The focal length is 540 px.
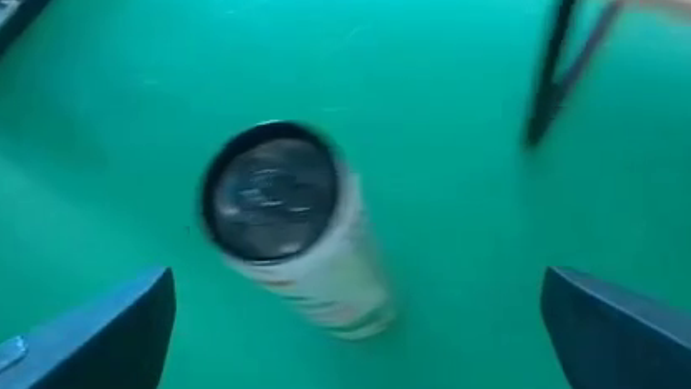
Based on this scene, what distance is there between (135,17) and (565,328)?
46.7cm

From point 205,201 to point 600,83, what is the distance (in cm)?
27.1

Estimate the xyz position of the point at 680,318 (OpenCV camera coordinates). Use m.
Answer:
(0.050, 0.019, 0.082)

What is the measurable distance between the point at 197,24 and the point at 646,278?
374 mm

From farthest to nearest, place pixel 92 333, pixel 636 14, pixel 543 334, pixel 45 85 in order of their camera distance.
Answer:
1. pixel 45 85
2. pixel 636 14
3. pixel 543 334
4. pixel 92 333

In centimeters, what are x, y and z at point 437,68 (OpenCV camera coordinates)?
(6.2, -8.6, 37.8)

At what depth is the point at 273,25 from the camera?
1.400 feet

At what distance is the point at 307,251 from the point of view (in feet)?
0.603

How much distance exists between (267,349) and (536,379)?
153 mm

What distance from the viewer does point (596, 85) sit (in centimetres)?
35.0

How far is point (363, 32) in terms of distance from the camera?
404 mm

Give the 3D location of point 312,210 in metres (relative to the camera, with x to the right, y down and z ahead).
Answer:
(-0.012, 0.006, 0.189)

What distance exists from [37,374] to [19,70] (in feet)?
1.680

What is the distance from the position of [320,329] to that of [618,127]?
218 mm

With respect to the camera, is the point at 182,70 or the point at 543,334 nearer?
the point at 543,334

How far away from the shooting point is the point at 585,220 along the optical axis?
12.47 inches

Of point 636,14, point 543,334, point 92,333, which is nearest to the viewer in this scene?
point 92,333

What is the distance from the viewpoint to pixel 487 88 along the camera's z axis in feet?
1.195

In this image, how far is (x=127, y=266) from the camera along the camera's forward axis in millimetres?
372

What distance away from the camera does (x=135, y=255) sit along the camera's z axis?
1.224 feet

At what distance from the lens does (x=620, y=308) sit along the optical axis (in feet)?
0.283

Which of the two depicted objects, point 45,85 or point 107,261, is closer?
point 107,261

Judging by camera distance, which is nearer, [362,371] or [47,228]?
[362,371]
